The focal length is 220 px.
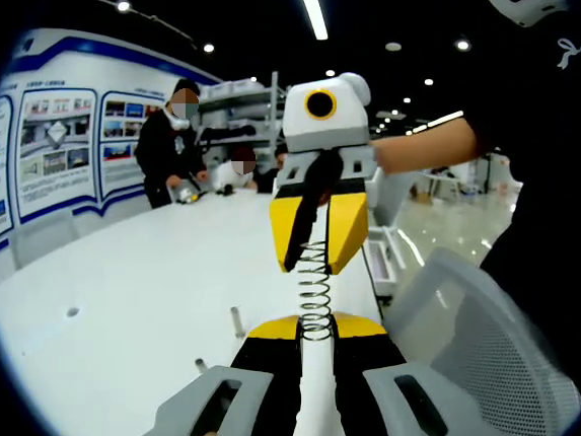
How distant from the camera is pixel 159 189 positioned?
1287 mm

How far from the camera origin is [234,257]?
0.57m

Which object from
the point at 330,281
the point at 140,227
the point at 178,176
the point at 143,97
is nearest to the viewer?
the point at 330,281

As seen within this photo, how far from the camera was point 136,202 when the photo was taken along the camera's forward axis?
6.509ft

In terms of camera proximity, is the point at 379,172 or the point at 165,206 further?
the point at 165,206

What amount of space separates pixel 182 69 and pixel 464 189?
250.84 inches

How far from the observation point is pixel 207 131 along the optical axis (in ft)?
7.82

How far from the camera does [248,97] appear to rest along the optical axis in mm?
2300

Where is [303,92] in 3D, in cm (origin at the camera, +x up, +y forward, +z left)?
(10.7, 16.2, -0.9)

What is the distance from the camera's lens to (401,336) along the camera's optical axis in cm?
27.1

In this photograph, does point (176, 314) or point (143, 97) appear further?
point (143, 97)

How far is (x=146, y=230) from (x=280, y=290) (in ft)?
2.26

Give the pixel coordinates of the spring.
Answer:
(314, 289)

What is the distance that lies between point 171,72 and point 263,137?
1686 millimetres

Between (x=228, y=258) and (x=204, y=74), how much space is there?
3.38 meters

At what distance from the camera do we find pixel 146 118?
74.77 inches

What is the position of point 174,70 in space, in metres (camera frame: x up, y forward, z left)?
(1.949, 2.074, 1.611)

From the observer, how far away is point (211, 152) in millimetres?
2563
